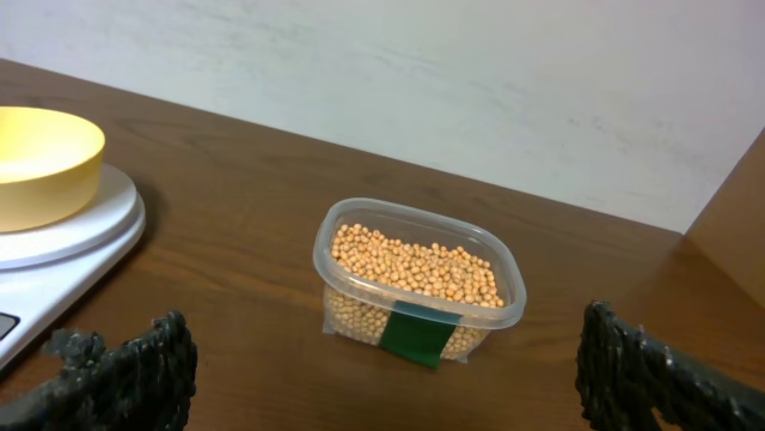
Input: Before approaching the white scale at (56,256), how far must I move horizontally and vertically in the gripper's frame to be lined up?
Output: It's 220 millimeters to the left and 64 millimeters down.
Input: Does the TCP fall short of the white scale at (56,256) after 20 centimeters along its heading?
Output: no
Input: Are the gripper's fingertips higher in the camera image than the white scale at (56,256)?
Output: No.
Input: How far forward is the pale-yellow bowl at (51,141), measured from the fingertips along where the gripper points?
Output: Close to 232 millimeters.
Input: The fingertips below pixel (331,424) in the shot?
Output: No.
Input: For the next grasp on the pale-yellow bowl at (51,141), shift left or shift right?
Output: From what I can see, left.
